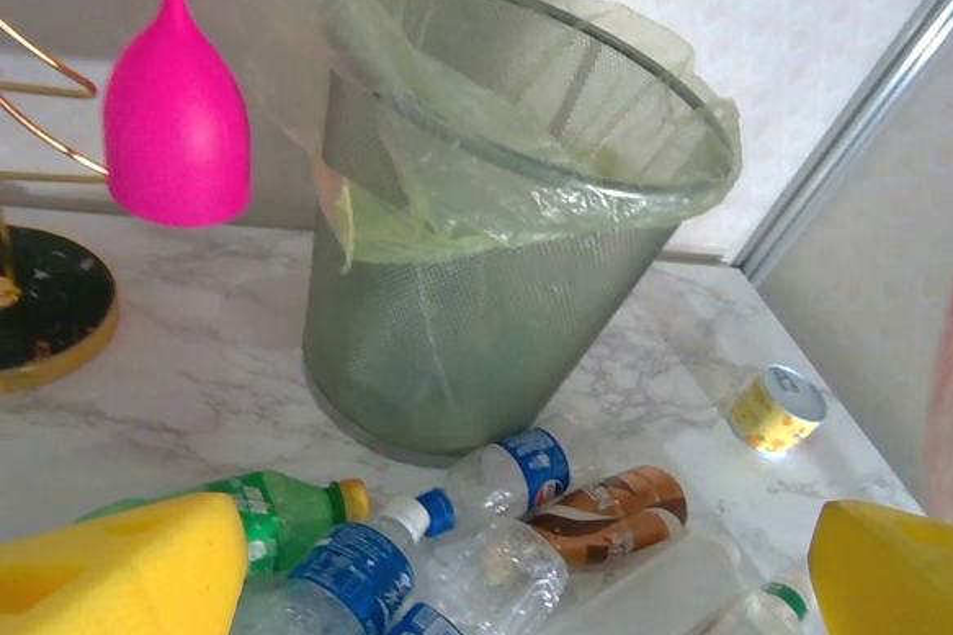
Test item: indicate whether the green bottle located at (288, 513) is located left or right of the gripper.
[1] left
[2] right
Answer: 1
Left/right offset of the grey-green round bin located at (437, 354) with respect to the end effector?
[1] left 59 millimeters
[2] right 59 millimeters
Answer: 1
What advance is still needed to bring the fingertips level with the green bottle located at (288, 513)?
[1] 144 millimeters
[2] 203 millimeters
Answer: 2
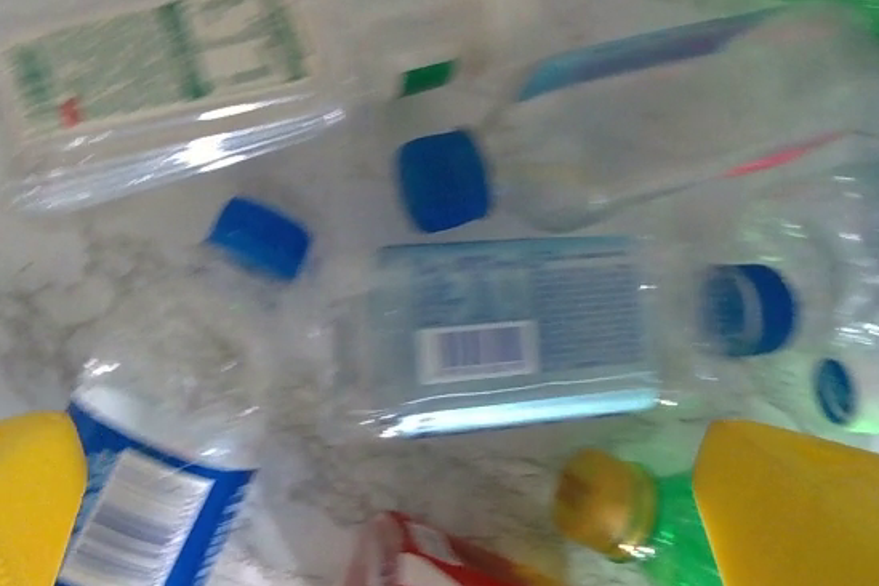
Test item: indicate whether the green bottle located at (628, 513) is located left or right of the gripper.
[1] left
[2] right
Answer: 2
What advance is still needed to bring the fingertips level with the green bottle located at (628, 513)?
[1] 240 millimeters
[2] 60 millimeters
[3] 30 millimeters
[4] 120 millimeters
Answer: 2
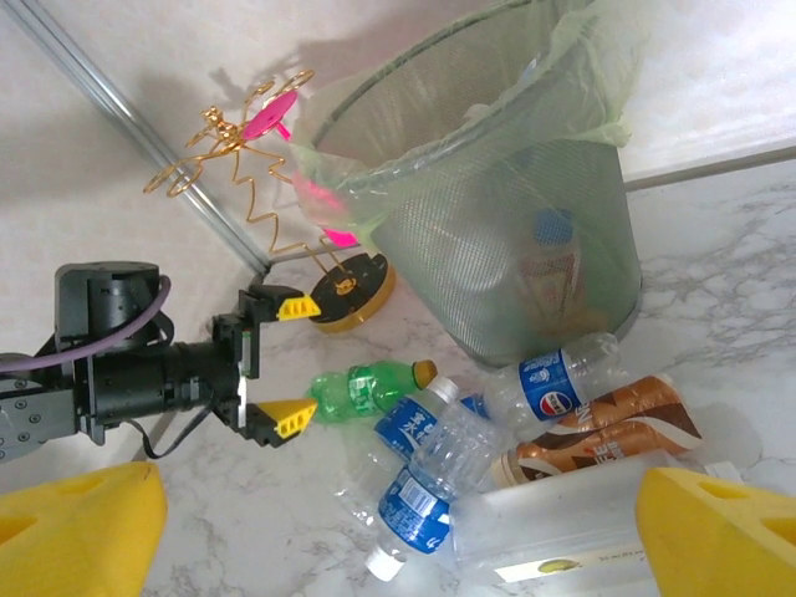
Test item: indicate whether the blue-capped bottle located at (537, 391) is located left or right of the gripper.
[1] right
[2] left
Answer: 1
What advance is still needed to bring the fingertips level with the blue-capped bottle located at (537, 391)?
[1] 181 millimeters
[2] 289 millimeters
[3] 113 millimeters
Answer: 2
